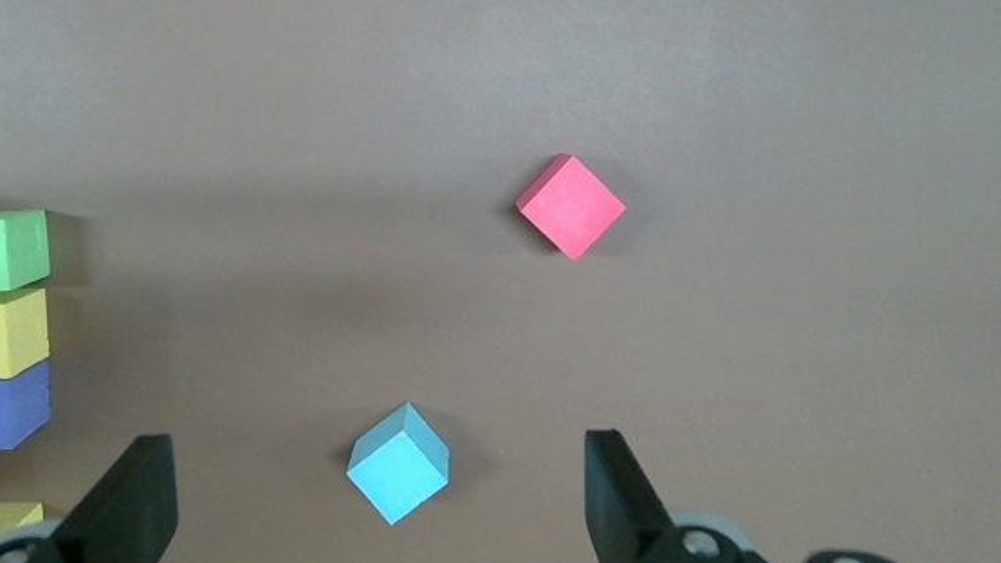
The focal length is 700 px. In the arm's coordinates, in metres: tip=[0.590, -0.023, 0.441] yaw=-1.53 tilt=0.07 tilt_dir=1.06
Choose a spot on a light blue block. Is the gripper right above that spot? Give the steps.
Light blue block: pixel (397, 468)
Spot straight below the gripper: (440, 214)
Gap right in the picture ~ -0.035 m
Gap up in the picture ~ -0.200 m
Picture right, in the arm's axes = (cos(yaw), sin(yaw)) = (cos(-1.53), sin(-1.53)) = (0.041, -0.999)
Picture up, in the arm's axes = (-sin(yaw), cos(yaw)) = (0.999, 0.041)
Move = gap right * picture right + gap up * picture up = -0.035 * (0.041, -0.999) + (-0.200) * (0.999, 0.041) = (-0.201, 0.027) m
Goal = tip + move = (0.590, -0.023) + (-0.201, 0.027) = (0.389, 0.004) m
Length of the move = sqrt((-0.201)**2 + 0.027**2) = 0.203 m
Lined up (within 0.02 m)? 0.203 >= 0.02, so no
